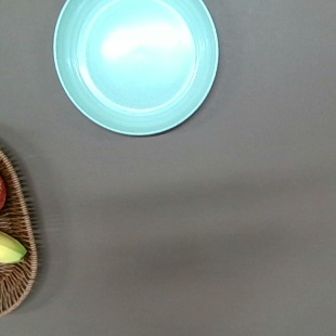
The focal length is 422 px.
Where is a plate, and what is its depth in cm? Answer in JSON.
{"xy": [135, 47], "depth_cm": 52.0}
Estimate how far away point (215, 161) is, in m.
0.56
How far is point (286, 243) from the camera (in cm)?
58.5
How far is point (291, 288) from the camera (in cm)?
60.0
